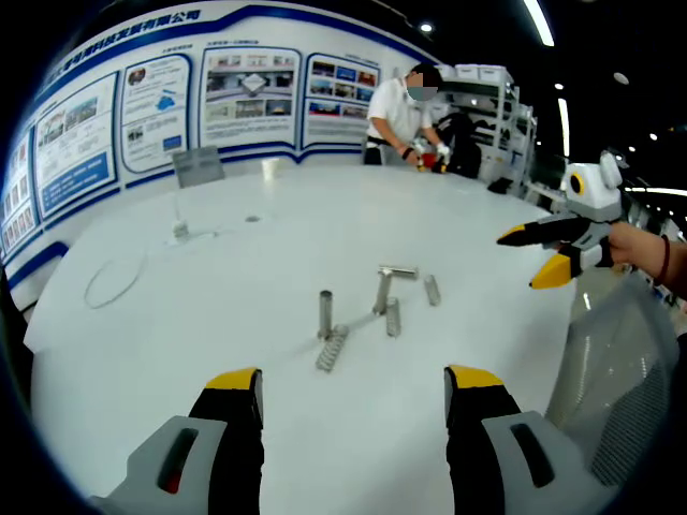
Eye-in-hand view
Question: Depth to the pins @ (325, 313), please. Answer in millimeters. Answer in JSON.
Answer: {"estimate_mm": 206}

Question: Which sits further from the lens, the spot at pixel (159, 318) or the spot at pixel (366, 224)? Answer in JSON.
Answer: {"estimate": "spot at pixel (366, 224)"}

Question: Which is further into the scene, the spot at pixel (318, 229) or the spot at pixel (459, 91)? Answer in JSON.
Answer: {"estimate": "spot at pixel (459, 91)"}

